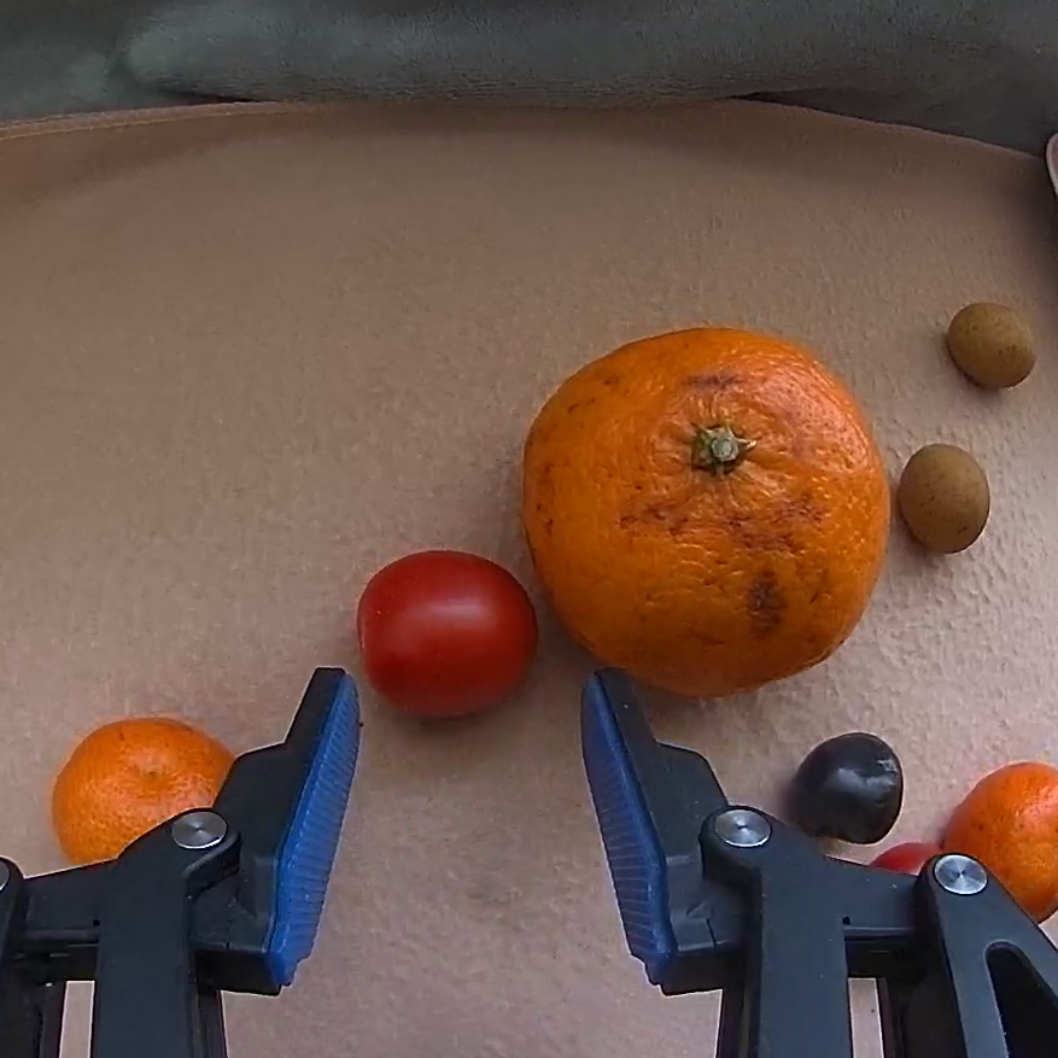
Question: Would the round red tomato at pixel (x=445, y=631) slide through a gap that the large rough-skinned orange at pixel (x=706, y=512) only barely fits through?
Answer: Yes.

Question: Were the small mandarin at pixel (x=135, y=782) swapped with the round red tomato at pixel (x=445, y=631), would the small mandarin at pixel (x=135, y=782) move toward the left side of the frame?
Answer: No.

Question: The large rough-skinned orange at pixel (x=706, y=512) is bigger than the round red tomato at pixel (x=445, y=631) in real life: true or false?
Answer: True.

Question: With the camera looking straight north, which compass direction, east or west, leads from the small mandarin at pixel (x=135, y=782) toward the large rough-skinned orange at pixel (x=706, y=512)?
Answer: East.

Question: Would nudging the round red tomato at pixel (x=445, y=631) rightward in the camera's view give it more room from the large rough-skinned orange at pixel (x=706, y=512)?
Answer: No.

